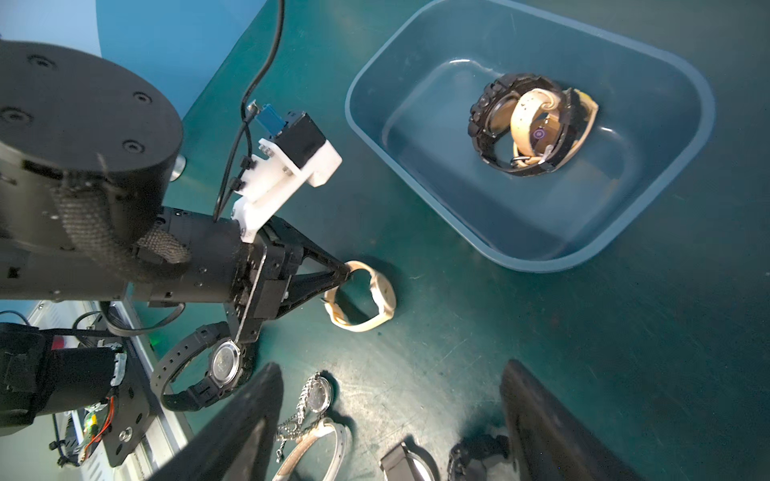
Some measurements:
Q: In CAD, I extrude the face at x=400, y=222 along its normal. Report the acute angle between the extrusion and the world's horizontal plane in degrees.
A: about 90 degrees
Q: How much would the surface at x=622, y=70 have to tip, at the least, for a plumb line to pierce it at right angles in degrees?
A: about 80 degrees
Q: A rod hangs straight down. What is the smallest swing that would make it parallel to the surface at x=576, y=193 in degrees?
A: about 88 degrees
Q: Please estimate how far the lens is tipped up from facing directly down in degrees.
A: about 28 degrees
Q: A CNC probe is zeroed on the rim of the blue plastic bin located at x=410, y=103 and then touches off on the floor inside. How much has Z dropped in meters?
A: about 0.062m
